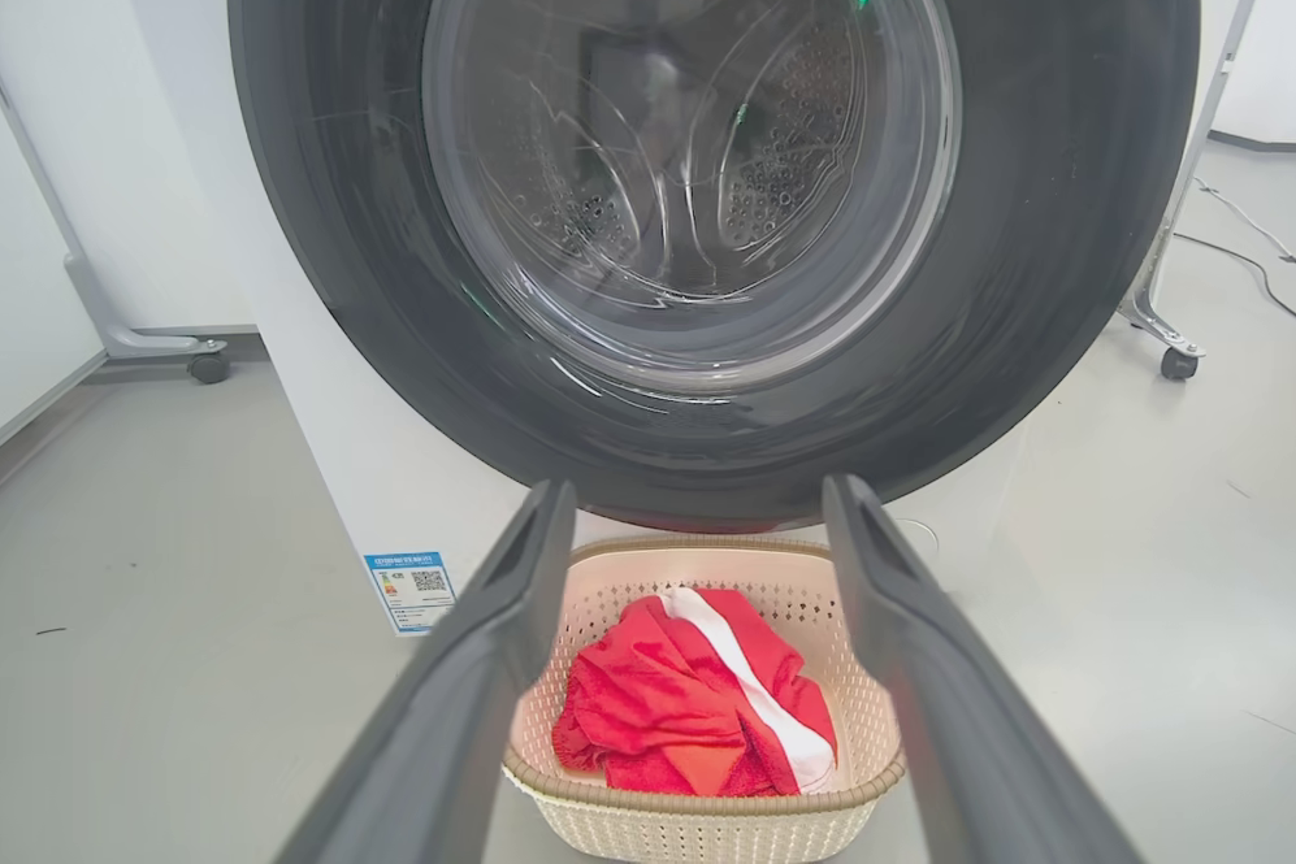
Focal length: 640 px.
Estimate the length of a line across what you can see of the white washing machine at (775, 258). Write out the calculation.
Physical size ≈ 53.6 cm
Endpoints: (230, 258), (1141, 258)
Size in pixels = 1141 - 230 = 911 px
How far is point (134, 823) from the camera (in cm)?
49.2
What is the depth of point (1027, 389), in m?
0.351
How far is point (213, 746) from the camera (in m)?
0.548
